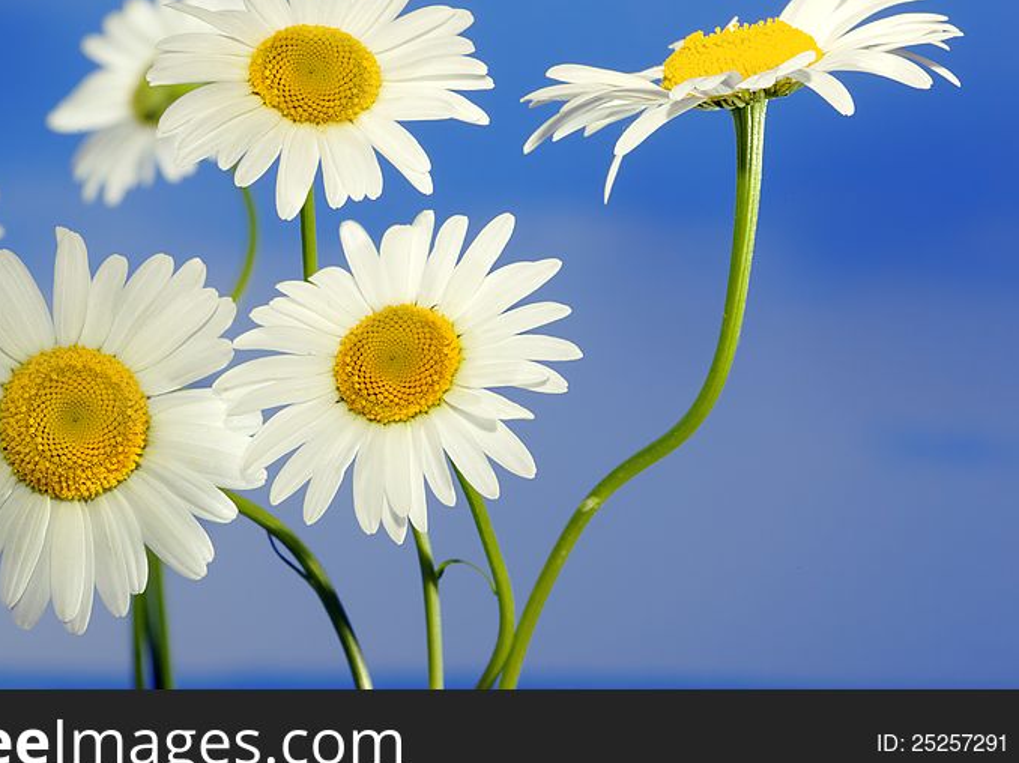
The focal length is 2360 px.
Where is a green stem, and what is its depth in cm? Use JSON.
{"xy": [705, 397], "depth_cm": 25.8}
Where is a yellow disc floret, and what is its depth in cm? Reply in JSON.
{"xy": [72, 422], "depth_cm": 25.6}
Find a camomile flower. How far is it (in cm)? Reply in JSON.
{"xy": [753, 63], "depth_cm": 26.7}
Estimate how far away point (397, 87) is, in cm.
27.6
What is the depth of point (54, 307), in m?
0.26
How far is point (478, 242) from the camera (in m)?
0.27
